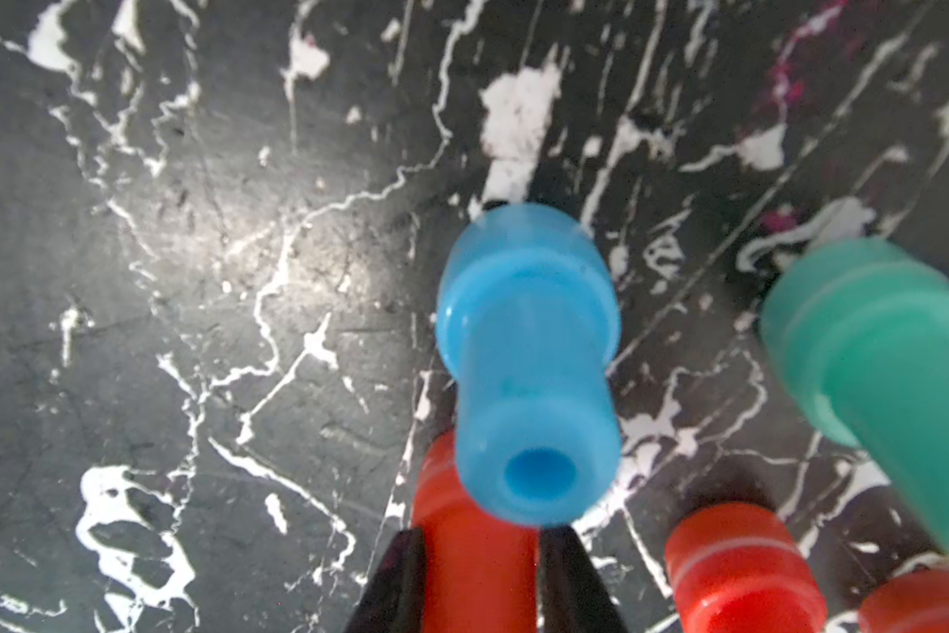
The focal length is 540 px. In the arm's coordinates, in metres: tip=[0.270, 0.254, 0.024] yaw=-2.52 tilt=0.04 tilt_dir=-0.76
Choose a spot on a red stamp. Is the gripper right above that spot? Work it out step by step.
Red stamp: at (472, 620)
Where the gripper would land: (491, 555)
Gap right in the picture ≈ -0.002 m
Gap up in the picture ≈ 0.009 m (as if seen from straight overhead; perspective puts the point's pixel below the landing spot)
Picture right, in the arm's axes = (cos(yaw), sin(yaw)) = (cos(-2.52), sin(-2.52)) = (-0.813, -0.582)
Picture up, in the arm's axes = (-sin(yaw), cos(yaw)) = (0.582, -0.813)
Move = gap right * picture right + gap up * picture up = -0.002 * (-0.813, -0.582) + 0.009 * (0.582, -0.813) = (0.007, -0.006) m
Goal = tip + move = (0.270, 0.254) + (0.007, -0.006) = (0.277, 0.248) m
Length of the move = sqrt(0.007^2 + (-0.006)^2) = 0.009 m
Lined up (within 0.02 m)? 0.009 < 0.02, so yes
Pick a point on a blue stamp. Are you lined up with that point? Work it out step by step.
Blue stamp: at (529, 357)
Where the gripper would land: (491, 555)
Gap right in the picture ≈ 0.003 m
Gap up in the picture ≈ 0.051 m
Picture right, in the arm's axes = (cos(yaw), sin(yaw)) = (cos(-2.52), sin(-2.52)) = (-0.813, -0.582)
Picture up, in the arm's axes = (-sin(yaw), cos(yaw)) = (0.582, -0.813)
Move = gap right * picture right + gap up * picture up = 0.003 * (-0.813, -0.582) + 0.051 * (0.582, -0.813) = (0.027, -0.043) m
Goal = tip + move = (0.270, 0.254) + (0.027, -0.043) = (0.297, 0.211) m
Length of the move = sqrt(0.027^2 + (-0.043)^2) = 0.051 m
Lined up (within 0.02 m)? 0.051 >= 0.02, so no
